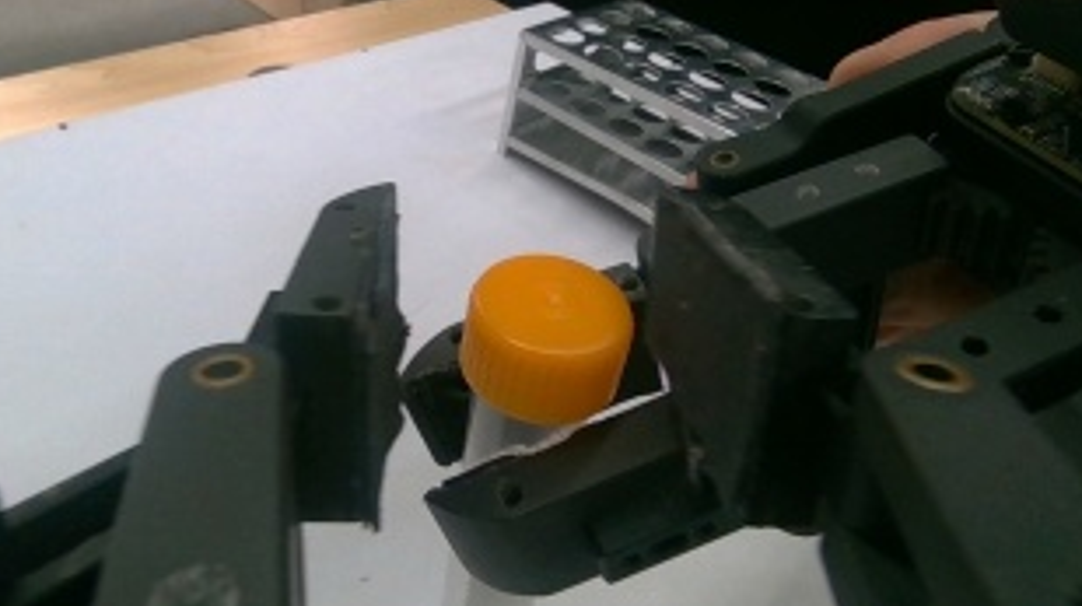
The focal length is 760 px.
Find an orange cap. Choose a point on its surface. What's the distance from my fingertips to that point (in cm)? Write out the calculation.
Where the fingertips would meet: pixel (514, 251), depth ≈ 11.2 cm
Orange cap: pixel (548, 334), depth ≈ 9.0 cm
Ahead = object depth − fingertip depth = 9.0 − 11.2 = -2.2 cm
Right of the fingertips ≈ 0.2 cm
Down from the fingertips ≈ 0.9 cm
Distance = √(ahead² + right² + down²) = √((-2.2)² + 0.2² + 0.9²) = 2.4 cm
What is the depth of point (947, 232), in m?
0.123
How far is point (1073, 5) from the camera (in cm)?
10.6
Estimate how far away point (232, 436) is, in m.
0.062
